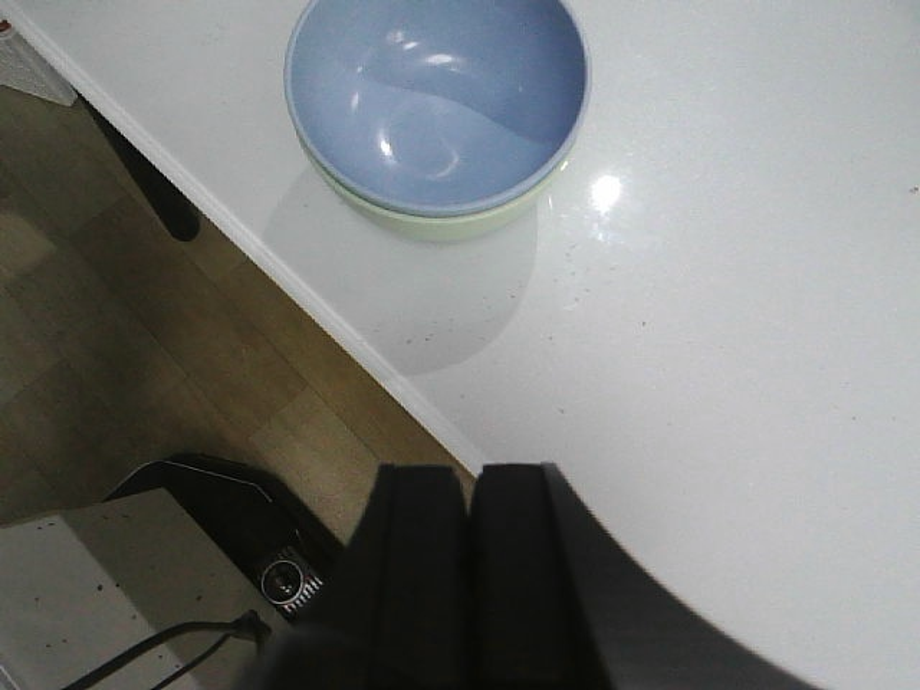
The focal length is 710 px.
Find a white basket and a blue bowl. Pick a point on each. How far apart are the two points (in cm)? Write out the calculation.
White basket: pixel (26, 72), depth ~ 124.9 cm
Blue bowl: pixel (439, 108), depth ~ 37.0 cm
Difference across the image ~ 81.3 cm
Depth difference = 124.9 - 37.0 = 87.9 cm
Distance = sqrt(difference across the image**2 + depth difference**2) = sqrt(81.3**2 + 87.9**2) = 119.7 cm
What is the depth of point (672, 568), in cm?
31.1
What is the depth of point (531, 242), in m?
0.365
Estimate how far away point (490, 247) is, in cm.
36.3
